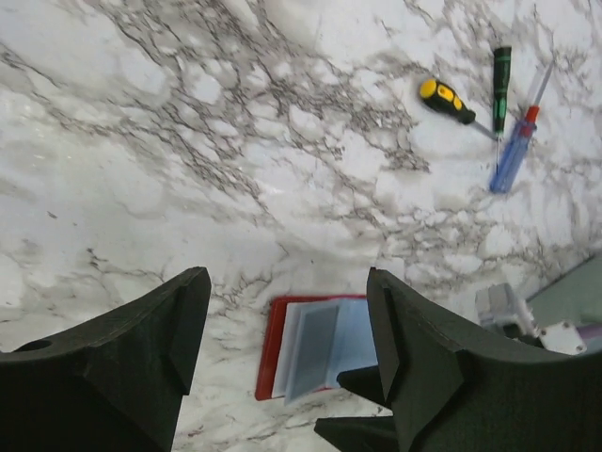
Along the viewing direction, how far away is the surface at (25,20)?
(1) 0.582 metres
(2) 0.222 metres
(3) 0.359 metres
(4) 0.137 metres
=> 2
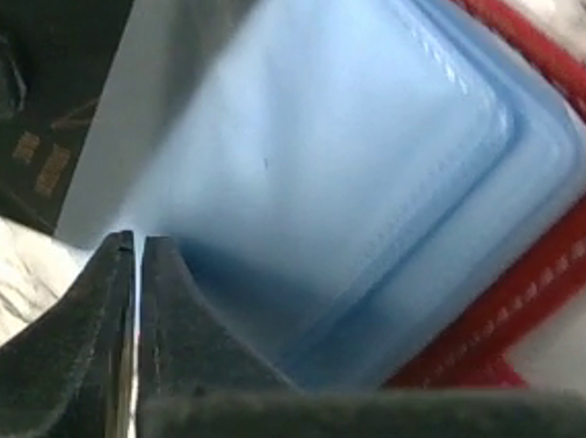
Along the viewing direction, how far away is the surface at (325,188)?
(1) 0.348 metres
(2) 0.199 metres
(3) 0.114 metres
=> 3
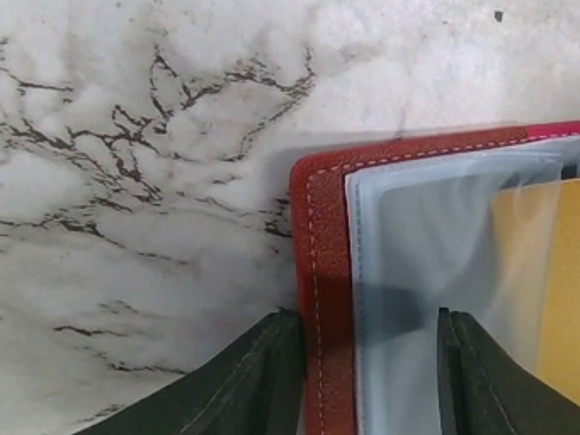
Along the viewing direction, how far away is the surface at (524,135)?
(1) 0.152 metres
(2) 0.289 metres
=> 1
